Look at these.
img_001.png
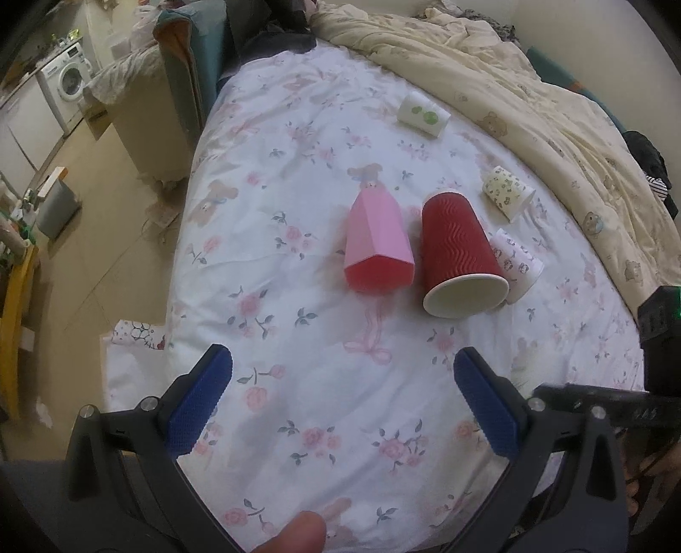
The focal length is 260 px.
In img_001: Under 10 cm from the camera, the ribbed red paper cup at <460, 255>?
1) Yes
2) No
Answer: 2)
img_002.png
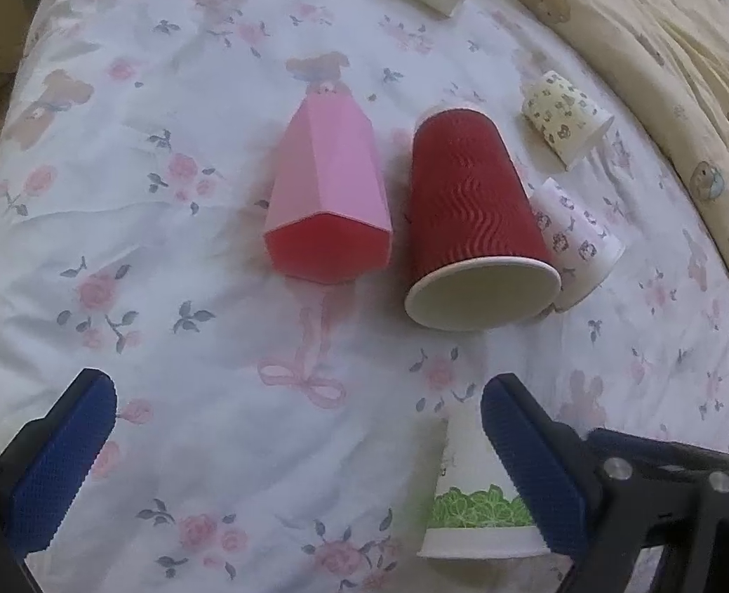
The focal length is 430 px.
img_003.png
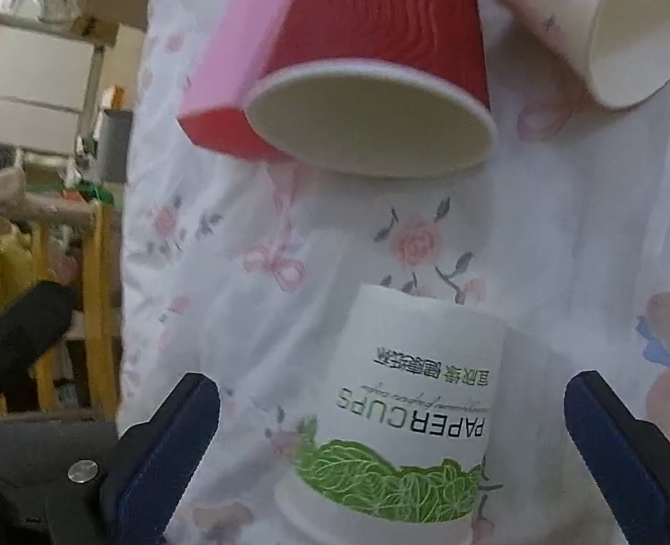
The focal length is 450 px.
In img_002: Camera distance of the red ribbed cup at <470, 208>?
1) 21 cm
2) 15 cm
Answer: 1)
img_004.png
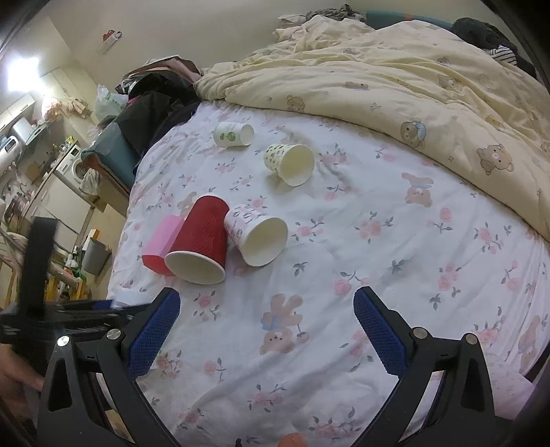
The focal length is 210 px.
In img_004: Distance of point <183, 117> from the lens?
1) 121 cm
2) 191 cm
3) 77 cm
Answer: 3)
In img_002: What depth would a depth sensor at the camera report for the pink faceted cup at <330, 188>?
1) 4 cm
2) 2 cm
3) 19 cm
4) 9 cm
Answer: 3)
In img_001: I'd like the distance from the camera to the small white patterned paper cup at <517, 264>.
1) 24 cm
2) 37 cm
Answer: 1)
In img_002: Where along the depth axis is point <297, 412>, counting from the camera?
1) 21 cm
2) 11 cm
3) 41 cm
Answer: 1)
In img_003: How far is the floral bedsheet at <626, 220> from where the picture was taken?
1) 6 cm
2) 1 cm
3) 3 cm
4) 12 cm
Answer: 4)
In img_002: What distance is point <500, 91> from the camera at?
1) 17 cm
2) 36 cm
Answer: 2)
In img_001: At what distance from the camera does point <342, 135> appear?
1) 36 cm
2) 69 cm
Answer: 1)
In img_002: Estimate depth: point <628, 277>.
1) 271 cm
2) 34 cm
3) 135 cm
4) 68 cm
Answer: 2)
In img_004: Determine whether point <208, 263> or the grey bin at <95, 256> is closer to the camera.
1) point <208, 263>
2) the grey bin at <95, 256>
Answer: 1)
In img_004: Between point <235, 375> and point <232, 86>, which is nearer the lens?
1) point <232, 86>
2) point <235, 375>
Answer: 2)
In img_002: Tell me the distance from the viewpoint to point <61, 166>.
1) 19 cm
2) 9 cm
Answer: 1)
